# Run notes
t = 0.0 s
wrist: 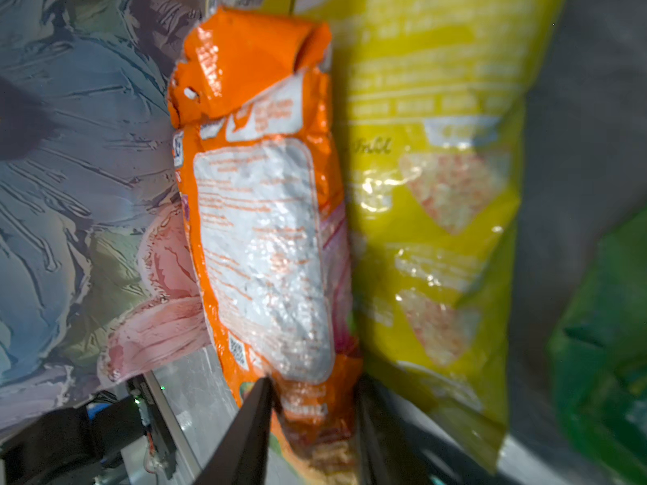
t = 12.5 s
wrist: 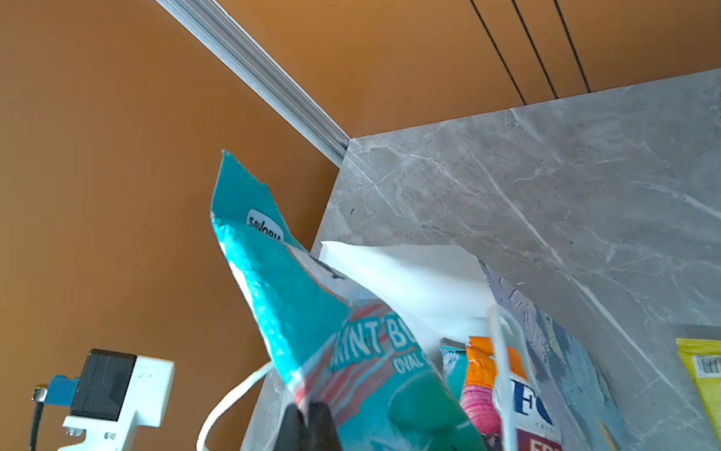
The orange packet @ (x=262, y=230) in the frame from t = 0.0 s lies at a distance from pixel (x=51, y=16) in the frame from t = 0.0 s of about 5.6 inches.
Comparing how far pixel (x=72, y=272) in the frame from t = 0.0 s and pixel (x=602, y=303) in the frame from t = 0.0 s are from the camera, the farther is pixel (x=72, y=272) in the frame from t = 0.0 s.
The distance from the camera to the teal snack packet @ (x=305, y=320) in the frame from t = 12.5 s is 4.1 inches.
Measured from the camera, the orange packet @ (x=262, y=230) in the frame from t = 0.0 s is 2.8 inches away.
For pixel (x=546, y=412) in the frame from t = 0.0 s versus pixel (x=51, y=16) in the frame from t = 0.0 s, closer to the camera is pixel (x=546, y=412) in the frame from t = 0.0 s.
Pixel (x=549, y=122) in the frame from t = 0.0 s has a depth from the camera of 2.7 inches.
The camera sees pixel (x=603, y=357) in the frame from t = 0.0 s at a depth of 2.6 inches.
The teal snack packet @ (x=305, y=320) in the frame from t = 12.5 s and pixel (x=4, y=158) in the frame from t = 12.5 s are 19.6 inches apart.
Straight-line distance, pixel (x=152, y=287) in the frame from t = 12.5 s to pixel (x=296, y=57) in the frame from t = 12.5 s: 15.4 inches.
